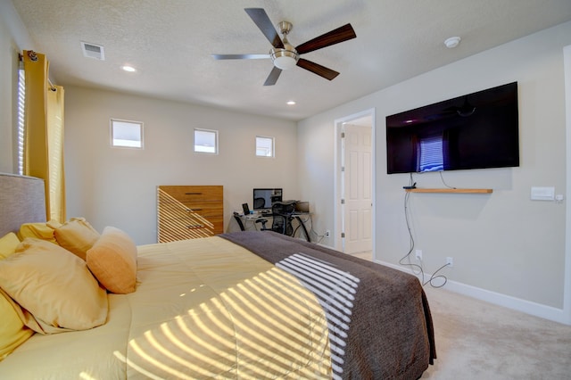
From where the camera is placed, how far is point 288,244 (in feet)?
7.19

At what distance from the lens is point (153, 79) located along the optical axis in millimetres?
3346

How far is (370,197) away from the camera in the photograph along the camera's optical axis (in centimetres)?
483

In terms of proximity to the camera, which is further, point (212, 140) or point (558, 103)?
point (212, 140)

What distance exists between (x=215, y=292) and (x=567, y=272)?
3.01m

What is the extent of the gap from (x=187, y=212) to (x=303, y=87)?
2.72 metres

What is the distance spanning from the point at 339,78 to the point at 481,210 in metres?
2.35

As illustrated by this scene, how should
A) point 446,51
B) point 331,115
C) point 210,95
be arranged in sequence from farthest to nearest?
point 331,115 → point 210,95 → point 446,51

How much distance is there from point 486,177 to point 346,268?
2193 millimetres

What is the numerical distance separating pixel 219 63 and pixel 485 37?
278cm

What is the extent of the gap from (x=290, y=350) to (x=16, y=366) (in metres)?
0.95

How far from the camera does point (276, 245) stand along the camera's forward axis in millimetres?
2164

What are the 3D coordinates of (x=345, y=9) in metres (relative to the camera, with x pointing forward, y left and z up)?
(2.04, -0.50, 1.50)

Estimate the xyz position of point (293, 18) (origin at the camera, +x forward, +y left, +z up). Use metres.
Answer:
(2.14, -0.07, 1.50)

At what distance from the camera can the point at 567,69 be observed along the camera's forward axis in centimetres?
215

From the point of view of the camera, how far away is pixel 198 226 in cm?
414

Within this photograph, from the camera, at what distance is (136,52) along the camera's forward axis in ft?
8.67

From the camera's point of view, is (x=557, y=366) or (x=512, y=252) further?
(x=512, y=252)

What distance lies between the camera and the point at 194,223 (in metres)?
4.10

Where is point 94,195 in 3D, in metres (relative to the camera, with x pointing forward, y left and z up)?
(3.70, 2.89, -0.09)

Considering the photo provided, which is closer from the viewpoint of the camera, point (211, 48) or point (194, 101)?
point (211, 48)

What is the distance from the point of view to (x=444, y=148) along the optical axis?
297cm

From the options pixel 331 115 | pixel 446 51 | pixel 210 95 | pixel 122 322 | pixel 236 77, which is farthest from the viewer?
pixel 331 115
